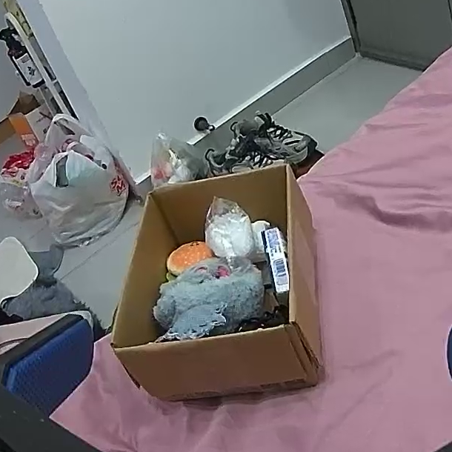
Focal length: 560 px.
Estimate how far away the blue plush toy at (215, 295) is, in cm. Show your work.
Actual span ≈ 10.5 cm
Opposite edges: (154, 307), (263, 287)
Span in the image = sqrt((263 - 154)^2 + (307 - 287)^2) = 111 px
Distance from the camera = focal length * actual span / span in the image = 560 * 10.5 / 111 = 53.0 cm
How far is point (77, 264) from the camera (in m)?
1.516
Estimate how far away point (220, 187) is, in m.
0.570
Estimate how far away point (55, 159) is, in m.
1.458
